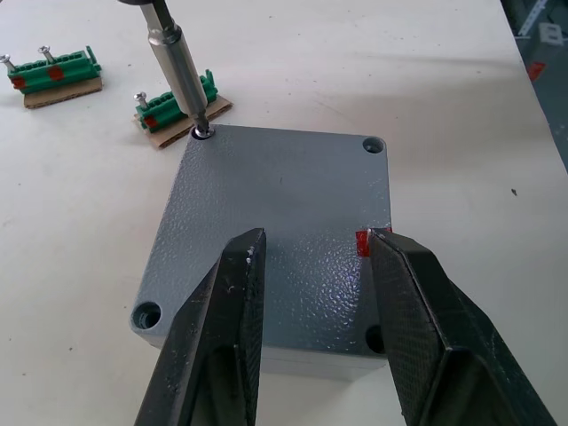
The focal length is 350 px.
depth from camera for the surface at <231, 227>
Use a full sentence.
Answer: The distance between the lens and the surface at <231, 227> is 4.2 inches.
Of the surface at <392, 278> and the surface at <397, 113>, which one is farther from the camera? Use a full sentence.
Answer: Of the pair the surface at <397, 113> and the surface at <392, 278>, the one farther out is the surface at <397, 113>.
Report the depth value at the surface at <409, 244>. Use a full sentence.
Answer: The distance from the camera to the surface at <409, 244> is 3.4 inches.
